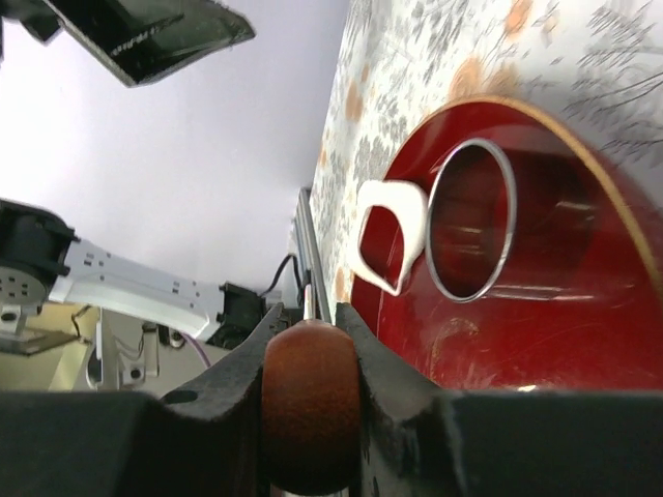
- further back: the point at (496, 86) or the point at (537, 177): The point at (496, 86)
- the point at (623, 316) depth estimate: 157 millimeters
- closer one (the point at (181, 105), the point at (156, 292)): The point at (156, 292)
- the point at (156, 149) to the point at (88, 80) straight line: 147 millimeters
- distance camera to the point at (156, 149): 773 millimeters
